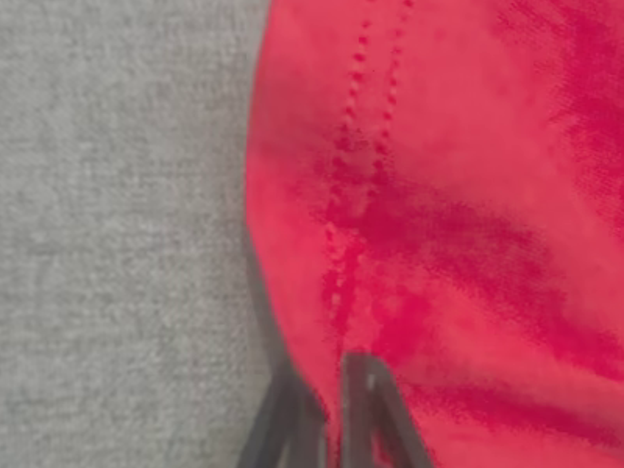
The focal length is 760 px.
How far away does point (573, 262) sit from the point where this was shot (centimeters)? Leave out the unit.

10.5

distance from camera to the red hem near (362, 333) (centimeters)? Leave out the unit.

10.3

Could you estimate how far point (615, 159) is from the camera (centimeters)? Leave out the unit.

11.3

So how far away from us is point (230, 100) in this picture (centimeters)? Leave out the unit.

12.0

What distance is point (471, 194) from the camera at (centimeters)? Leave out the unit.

10.3

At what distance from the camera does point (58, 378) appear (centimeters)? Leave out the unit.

9.5

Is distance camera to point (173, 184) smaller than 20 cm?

yes

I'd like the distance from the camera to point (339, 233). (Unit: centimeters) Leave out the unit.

10.5

